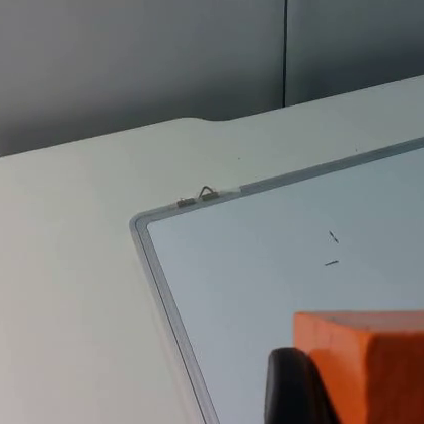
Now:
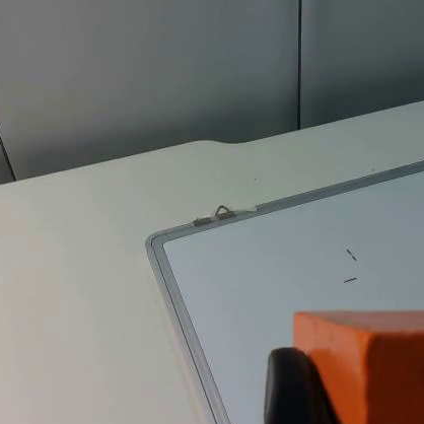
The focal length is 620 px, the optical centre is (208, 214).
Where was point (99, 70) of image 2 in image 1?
[82, 45]
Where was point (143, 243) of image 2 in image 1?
[127, 225]
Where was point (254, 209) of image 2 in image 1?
[238, 190]
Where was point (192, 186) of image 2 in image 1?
[176, 165]
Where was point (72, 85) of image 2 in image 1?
[54, 61]
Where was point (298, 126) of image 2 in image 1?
[283, 102]
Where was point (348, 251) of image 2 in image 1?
[330, 233]
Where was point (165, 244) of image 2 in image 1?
[149, 226]
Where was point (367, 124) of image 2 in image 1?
[352, 102]
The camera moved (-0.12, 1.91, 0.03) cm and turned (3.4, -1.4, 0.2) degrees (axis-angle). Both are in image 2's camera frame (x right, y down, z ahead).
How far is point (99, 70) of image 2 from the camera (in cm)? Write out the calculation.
Same point in image 1: (82, 45)
Lens distortion: small
With the camera's turn undone = (82, 45) rotated by (-3.4, 1.4, -0.2) degrees = (99, 85)
Disparity in y = 85 - 70 = 15 px
Pixels from centre = 85 - 214 = -129 px
Depth = (focal length × move down - pixels from centre × move ahead) / disparity = (620 × 1.91 - (-129) × 0.03) / 15 = (1184.2 - (-3.87)) / 15 = 1188.07 / 15 = 79.2 cm
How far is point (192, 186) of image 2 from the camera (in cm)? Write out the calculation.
Same point in image 1: (176, 165)
Lens distortion: small
With the camera's turn undone = (176, 165) rotated by (-3.4, 1.4, -0.2) degrees = (191, 202)
Disparity in y = 202 - 186 = 16 px
Pixels from centre = 202 - 214 = -12 px
Depth = (focal length × move down - pixels from centre × move ahead) / disparity = (620 × 1.91 - (-12) × 0.03) / 16 = (1184.2 - (-0.36)) / 16 = 1184.56 / 16 = 74.0 cm
